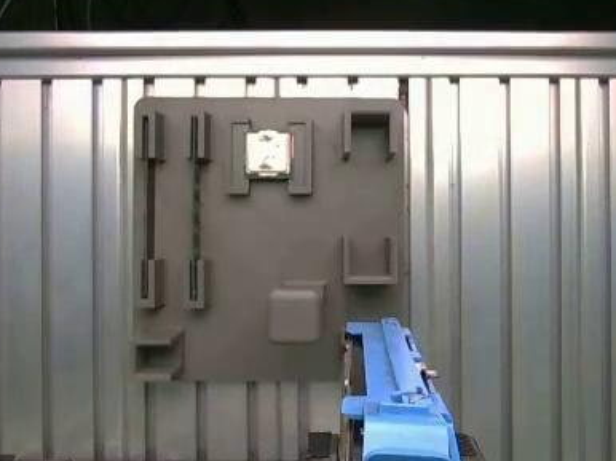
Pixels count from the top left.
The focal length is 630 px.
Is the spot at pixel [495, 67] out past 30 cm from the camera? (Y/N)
Y
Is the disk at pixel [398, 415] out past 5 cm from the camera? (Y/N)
Y
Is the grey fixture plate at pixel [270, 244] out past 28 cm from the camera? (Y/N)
Y
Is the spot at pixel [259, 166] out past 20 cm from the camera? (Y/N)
Y
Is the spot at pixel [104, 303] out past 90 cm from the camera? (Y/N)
N
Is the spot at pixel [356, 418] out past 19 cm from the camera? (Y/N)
N
